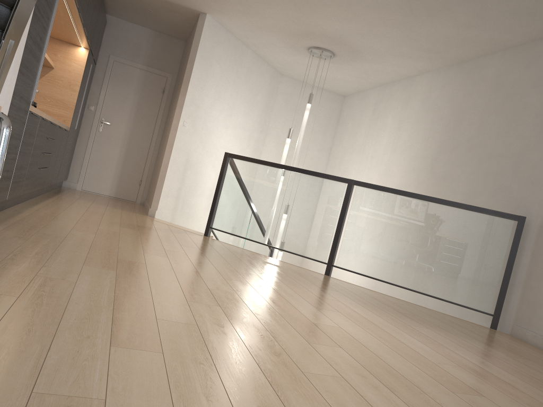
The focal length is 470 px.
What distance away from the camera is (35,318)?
1.67 metres

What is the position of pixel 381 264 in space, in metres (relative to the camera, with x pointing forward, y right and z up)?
(4.53, 1.06, -0.59)

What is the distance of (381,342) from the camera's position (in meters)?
2.59

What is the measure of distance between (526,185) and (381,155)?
2.65 m

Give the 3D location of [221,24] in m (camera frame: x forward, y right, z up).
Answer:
(6.28, -0.66, 2.39)

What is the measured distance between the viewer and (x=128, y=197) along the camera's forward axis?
24.5 feet

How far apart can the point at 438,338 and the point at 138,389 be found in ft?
7.52

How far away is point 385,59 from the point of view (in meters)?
6.03

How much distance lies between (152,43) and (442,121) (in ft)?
14.9

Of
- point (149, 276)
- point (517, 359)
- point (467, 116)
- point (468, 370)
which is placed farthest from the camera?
point (467, 116)

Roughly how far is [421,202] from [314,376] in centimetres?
299

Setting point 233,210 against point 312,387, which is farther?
point 233,210

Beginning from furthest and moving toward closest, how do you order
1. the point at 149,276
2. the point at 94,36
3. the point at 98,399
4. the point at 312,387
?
the point at 94,36 → the point at 149,276 → the point at 312,387 → the point at 98,399

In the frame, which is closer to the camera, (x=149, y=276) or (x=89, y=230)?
(x=149, y=276)

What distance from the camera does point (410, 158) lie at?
5.99 m

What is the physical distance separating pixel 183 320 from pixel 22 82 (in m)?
2.10

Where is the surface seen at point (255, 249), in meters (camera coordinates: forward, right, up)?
(6.58, -0.23, -0.65)

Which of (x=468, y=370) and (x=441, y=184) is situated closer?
(x=468, y=370)

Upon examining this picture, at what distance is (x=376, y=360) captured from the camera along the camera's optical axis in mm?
2227

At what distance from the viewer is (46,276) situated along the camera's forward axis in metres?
2.21

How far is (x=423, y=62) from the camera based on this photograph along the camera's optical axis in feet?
19.0

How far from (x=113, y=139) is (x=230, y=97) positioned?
1990mm

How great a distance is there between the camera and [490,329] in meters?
3.97
